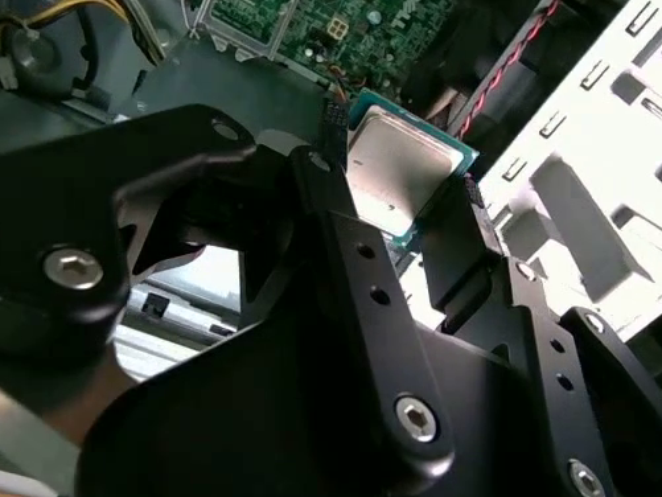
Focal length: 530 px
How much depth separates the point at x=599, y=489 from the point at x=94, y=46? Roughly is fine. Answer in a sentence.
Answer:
Behind the point at x=599, y=489, at a greater camera distance, sits the point at x=94, y=46, by 274 mm.
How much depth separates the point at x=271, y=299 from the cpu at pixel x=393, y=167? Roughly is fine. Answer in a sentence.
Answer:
Behind the point at x=271, y=299, at a greater camera distance, sits the cpu at pixel x=393, y=167, by 46 mm.
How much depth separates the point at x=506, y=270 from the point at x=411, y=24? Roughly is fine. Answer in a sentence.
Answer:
Behind the point at x=506, y=270, at a greater camera distance, sits the point at x=411, y=24, by 203 mm.
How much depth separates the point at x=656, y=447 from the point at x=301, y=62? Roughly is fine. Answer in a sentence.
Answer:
Behind the point at x=656, y=447, at a greater camera distance, sits the point at x=301, y=62, by 241 mm.
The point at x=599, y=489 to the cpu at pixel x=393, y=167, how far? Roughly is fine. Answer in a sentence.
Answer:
The 3D distance between the point at x=599, y=489 and the cpu at pixel x=393, y=167 comes to 100 mm.
